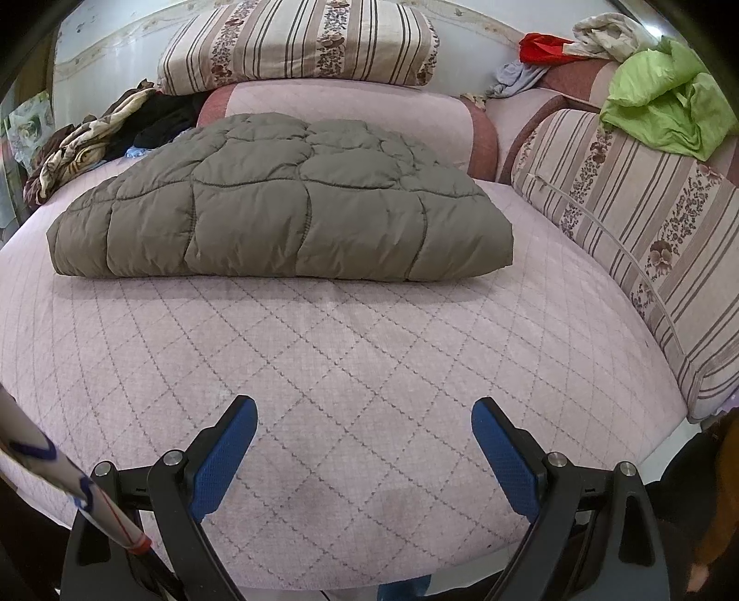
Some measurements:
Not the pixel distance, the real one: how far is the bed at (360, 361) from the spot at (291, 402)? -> roughly 6.0 centimetres
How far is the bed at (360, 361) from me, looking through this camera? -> I'd estimate 20.9 centimetres.
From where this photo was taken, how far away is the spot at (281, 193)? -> Roughly 20.8 centimetres.
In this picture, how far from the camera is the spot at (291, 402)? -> It's roughly 17.7 centimetres from the lens.
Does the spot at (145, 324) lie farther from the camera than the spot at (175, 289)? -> no
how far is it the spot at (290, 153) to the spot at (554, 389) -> Estimated: 33.1 centimetres.
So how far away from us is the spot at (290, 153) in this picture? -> 23.7 centimetres or so.
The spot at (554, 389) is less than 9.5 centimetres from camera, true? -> no
